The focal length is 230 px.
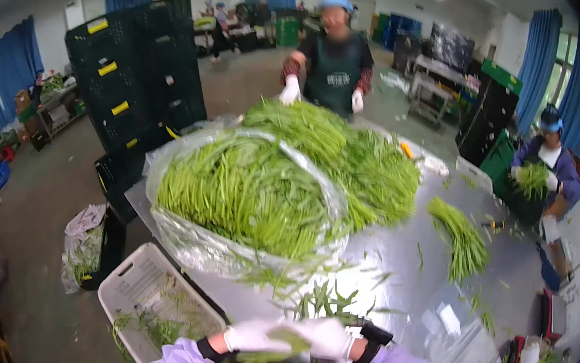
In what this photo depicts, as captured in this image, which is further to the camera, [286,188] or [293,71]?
[293,71]

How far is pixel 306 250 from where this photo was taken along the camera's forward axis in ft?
2.329

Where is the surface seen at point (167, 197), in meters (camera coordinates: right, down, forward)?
(-0.382, 0.046, 0.636)

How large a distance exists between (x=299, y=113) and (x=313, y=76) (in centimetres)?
59.8

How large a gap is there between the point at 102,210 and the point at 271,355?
1.767 m

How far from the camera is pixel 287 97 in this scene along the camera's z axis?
1057mm

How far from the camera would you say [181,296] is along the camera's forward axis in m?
1.011

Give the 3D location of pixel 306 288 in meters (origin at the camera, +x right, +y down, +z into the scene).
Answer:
(0.055, 0.327, 0.644)

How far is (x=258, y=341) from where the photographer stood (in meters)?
0.336

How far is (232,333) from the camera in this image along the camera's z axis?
33.0 cm

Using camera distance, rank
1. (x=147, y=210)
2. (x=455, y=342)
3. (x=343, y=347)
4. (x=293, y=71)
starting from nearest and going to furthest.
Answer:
(x=343, y=347) < (x=455, y=342) < (x=147, y=210) < (x=293, y=71)

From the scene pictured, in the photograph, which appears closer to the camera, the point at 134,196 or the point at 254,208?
the point at 254,208

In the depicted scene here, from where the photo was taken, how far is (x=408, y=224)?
2.674 ft

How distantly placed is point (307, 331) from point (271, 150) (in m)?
0.544

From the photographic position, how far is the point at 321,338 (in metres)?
0.344

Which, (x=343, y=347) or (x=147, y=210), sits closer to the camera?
(x=343, y=347)

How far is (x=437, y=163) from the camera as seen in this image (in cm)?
108.1

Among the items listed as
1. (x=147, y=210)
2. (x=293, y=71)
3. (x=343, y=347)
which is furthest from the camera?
(x=293, y=71)

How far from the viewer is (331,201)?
30.92 inches

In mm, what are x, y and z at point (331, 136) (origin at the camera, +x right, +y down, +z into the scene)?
(179, -193, 942)

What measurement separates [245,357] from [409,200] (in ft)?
2.631

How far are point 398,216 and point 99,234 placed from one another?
1.876 metres

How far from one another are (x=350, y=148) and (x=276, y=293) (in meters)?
0.653
